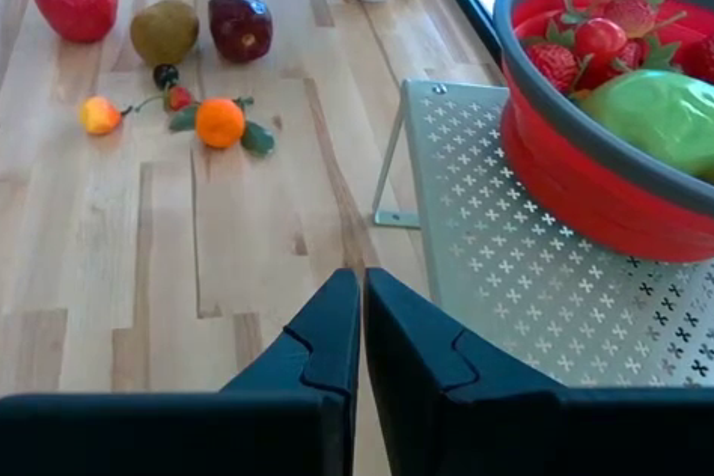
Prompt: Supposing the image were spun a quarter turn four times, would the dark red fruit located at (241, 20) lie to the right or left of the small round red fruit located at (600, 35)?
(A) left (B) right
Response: A

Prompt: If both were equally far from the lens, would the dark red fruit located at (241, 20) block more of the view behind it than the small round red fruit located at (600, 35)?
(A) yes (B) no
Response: A

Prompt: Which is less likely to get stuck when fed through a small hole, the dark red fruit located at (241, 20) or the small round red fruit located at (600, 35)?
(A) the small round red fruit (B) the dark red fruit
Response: A

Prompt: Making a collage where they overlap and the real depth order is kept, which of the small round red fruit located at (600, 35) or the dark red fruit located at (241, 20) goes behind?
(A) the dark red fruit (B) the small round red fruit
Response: A

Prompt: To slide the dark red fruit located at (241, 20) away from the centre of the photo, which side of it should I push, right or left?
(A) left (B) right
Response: B

